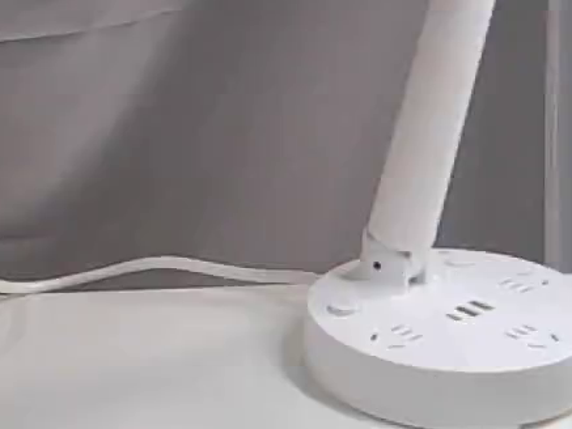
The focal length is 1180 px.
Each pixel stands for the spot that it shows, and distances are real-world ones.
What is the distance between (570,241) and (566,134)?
0.14 m

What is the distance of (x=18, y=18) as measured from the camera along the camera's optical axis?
1.50 m

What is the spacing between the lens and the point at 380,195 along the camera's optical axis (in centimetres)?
62.6

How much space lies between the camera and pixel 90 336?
0.66m

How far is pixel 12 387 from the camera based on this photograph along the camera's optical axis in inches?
23.57

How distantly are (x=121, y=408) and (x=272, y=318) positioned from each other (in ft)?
0.43

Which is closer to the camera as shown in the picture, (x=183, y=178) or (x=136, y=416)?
(x=136, y=416)

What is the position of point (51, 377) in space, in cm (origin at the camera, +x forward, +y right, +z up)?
(61.2, -12.3, -8.6)

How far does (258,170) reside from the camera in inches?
61.98

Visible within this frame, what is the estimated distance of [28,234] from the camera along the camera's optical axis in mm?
1582

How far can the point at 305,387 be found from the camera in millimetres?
603

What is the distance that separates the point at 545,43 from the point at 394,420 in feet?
3.12

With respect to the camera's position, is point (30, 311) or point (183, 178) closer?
point (30, 311)

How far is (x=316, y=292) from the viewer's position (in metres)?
0.64

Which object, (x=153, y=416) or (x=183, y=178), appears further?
(x=183, y=178)

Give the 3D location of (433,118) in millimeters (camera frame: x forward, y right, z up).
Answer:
(590, 71, 47)

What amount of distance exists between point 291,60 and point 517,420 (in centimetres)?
101.8

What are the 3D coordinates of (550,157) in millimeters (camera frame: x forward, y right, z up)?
(1482, 314, 68)

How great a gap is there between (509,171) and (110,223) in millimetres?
518

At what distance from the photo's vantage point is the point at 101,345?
2.118ft
